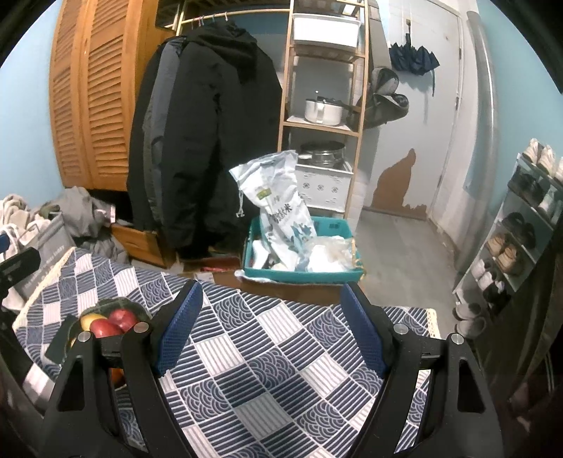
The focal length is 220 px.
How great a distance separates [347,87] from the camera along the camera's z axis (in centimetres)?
81.5

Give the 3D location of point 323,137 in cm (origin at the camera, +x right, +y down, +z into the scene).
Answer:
(23.7, -42.3, 93.7)

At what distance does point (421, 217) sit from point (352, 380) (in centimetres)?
174.2

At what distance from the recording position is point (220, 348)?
37.0 centimetres

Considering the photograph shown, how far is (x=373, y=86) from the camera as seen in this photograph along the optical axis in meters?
0.614

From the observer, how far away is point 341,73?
2.550 ft

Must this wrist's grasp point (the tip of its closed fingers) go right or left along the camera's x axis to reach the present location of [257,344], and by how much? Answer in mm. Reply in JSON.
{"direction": "left", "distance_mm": 31}

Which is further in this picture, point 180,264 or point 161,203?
point 180,264

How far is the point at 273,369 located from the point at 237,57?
2.819ft

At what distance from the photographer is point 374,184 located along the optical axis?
1538 millimetres

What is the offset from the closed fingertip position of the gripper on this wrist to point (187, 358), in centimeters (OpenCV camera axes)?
(-16.2, 20.9, 20.3)

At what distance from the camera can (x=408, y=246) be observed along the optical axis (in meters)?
1.288

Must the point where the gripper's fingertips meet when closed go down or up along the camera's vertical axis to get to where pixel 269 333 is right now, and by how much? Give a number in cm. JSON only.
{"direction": "down", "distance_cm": 17.9}

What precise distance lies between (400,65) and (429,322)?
149.2 cm

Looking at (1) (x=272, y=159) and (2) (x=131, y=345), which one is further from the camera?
(1) (x=272, y=159)

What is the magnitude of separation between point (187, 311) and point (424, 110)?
1777 millimetres

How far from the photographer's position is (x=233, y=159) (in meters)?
0.618

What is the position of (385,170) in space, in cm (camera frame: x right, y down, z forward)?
(85.6, -43.8, 145.3)

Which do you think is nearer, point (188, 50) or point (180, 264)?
point (188, 50)

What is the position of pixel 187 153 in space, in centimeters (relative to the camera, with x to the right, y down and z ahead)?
(-23.9, -21.0, 55.3)

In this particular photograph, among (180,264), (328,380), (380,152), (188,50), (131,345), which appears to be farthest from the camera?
(380,152)

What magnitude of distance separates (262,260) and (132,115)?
0.692 metres

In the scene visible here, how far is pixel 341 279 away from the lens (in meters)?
0.597

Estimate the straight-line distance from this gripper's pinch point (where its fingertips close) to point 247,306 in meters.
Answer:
0.352

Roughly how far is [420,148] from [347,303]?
67.92 inches

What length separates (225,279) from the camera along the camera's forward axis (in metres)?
0.813

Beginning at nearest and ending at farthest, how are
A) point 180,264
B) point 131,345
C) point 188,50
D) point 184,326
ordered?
1. point 131,345
2. point 184,326
3. point 188,50
4. point 180,264
